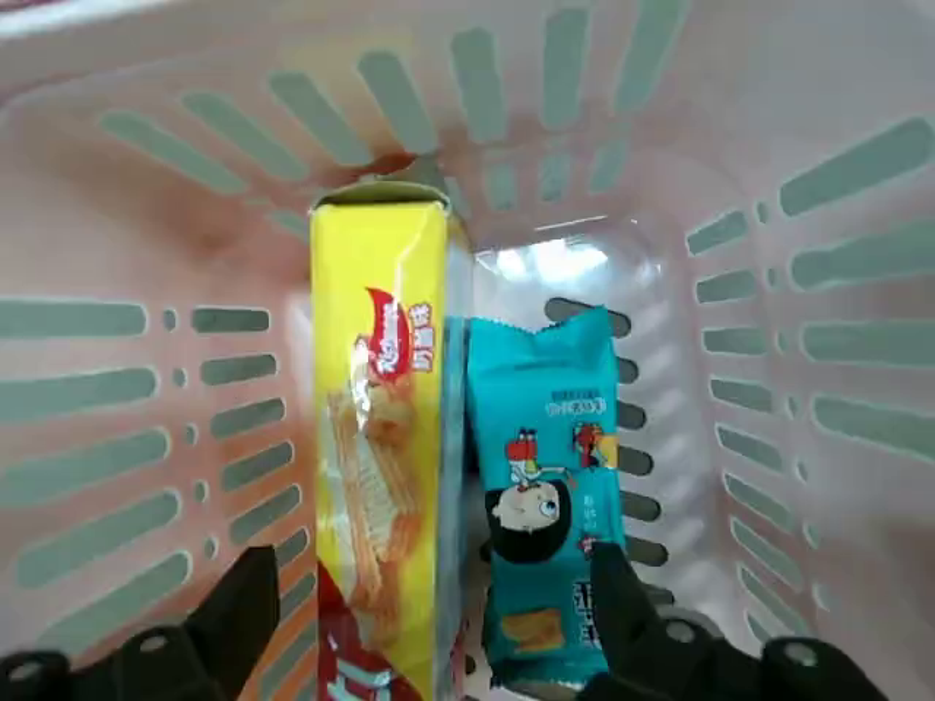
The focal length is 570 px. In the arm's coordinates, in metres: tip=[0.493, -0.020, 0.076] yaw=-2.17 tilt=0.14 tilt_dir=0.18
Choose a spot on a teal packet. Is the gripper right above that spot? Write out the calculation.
Teal packet: at (541, 387)
Where the gripper would land: (438, 551)
Error right in the image ~ 0.029 m
Error up in the image ~ 0.042 m
Image right, in the arm's axes = (cos(yaw), sin(yaw)) = (cos(-2.17), sin(-2.17)) = (-0.564, -0.826)
Image up, in the arm's axes = (-sin(yaw), cos(yaw)) = (0.826, -0.564)
Move = error right * image right + error up * image up = 0.029 * (-0.564, -0.826) + 0.042 * (0.826, -0.564) = (0.018, -0.048) m
Goal = tip + move = (0.493, -0.020) + (0.018, -0.048) = (0.511, -0.068) m
Length of the move = sqrt(0.018**2 + (-0.048)**2) = 0.051 m
Lined up (within 0.02 m)? 0.051 >= 0.02, so no
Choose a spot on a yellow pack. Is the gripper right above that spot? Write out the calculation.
Yellow pack: at (390, 262)
Where the gripper would land: (438, 551)
Error right in the image ~ -0.006 m
Error up in the image ~ 0.077 m
Image right, in the arm's axes = (cos(yaw), sin(yaw)) = (cos(-2.17), sin(-2.17)) = (-0.564, -0.826)
Image up, in the arm's axes = (-sin(yaw), cos(yaw)) = (0.826, -0.564)
Move = error right * image right + error up * image up = -0.006 * (-0.564, -0.826) + 0.077 * (0.826, -0.564) = (0.067, -0.038) m
Goal = tip + move = (0.493, -0.020) + (0.067, -0.038) = (0.560, -0.058) m
Length of the move = sqrt(0.067**2 + (-0.038)**2) = 0.077 m
Lined up (within 0.02 m)? 0.077 >= 0.02, so no
